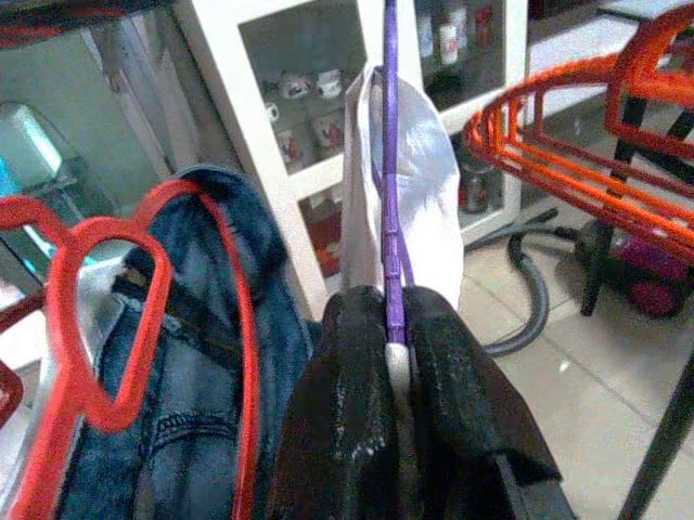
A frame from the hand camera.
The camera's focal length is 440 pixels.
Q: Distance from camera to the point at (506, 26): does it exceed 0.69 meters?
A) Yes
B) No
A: A) Yes
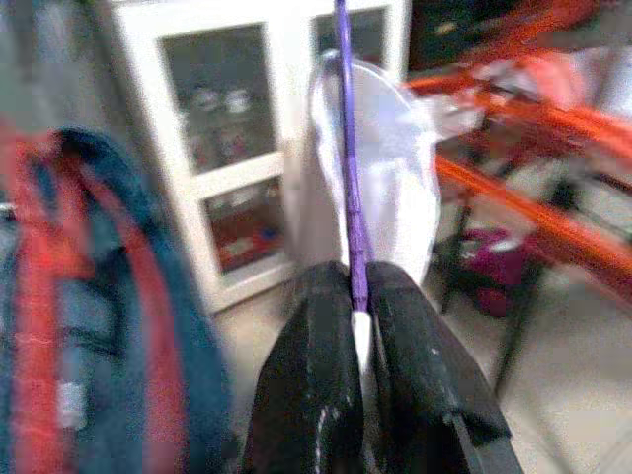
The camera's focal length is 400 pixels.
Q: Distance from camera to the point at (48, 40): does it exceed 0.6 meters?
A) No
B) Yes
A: B) Yes
